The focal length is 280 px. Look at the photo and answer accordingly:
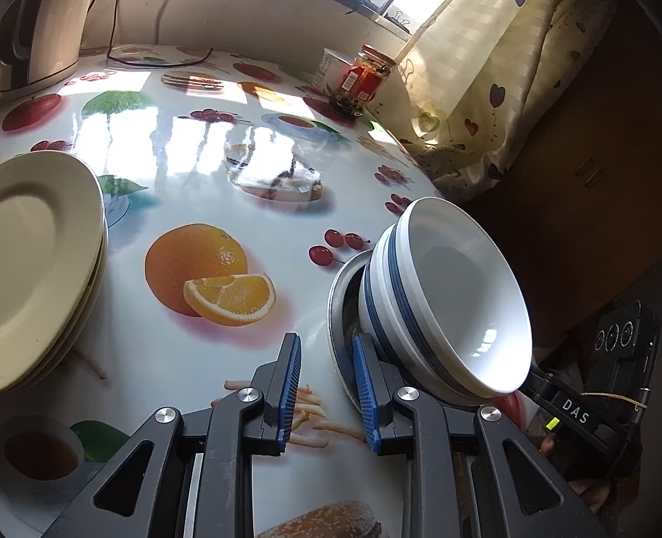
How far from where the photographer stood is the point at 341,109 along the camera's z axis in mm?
413

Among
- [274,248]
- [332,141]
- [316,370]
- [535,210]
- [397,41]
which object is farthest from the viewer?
[535,210]

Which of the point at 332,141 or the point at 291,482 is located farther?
the point at 332,141

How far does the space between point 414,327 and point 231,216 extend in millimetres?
144

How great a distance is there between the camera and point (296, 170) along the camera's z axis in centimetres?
25.3

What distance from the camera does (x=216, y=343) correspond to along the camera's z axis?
0.131m

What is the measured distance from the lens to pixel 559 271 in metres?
0.722

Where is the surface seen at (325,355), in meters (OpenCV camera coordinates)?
(-0.003, 0.052, 0.159)

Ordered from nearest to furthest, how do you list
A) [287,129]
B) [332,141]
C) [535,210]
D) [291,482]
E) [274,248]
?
[291,482] → [274,248] → [287,129] → [332,141] → [535,210]

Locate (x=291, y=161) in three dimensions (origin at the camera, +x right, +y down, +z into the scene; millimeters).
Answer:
(-39, -108, 258)

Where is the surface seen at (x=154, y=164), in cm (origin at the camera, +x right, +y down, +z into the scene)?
(-13.6, -8.2, 17.0)

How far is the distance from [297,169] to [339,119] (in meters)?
0.214

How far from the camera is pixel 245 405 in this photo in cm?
7.0

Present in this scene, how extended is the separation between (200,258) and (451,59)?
0.647 metres

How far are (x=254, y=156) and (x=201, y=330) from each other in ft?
0.565

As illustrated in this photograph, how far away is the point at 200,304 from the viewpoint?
13.7cm

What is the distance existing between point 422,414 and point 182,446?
0.224ft

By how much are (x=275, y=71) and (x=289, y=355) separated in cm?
54.4

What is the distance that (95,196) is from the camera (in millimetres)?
97

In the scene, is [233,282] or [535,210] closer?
[233,282]

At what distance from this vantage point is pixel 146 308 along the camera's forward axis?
11.9 centimetres

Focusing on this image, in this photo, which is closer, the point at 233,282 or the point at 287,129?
the point at 233,282

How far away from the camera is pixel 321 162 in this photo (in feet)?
0.933
